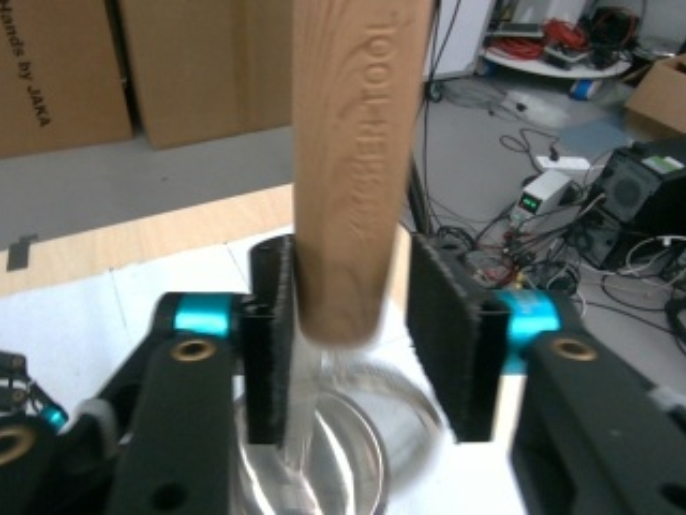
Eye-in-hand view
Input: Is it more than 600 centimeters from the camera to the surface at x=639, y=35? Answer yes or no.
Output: no
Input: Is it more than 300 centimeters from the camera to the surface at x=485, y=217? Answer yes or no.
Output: no
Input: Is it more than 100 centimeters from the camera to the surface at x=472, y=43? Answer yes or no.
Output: yes
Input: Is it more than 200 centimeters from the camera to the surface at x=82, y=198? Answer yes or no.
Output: no
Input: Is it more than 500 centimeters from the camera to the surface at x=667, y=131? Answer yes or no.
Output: no
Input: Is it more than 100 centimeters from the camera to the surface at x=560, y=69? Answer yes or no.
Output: yes
